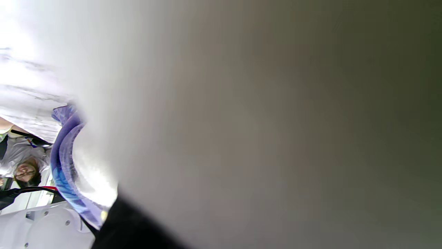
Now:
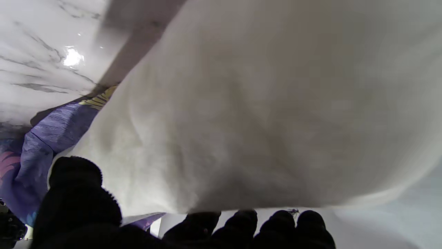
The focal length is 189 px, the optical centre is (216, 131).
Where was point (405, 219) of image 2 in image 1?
out of view
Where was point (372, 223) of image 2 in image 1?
out of view
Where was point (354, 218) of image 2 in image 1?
out of view
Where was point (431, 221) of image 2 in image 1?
out of view
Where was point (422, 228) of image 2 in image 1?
out of view
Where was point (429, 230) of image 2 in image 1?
out of view
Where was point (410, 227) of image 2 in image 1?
out of view
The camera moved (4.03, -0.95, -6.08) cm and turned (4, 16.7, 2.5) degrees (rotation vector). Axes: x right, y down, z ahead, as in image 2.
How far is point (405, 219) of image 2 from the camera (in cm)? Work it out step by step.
Same point in image 1: out of view, so can't triangulate
Depth ≈ 48.4 cm
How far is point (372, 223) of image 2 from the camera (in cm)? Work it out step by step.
Same point in image 1: out of view, so can't triangulate
Depth ≈ 52.2 cm
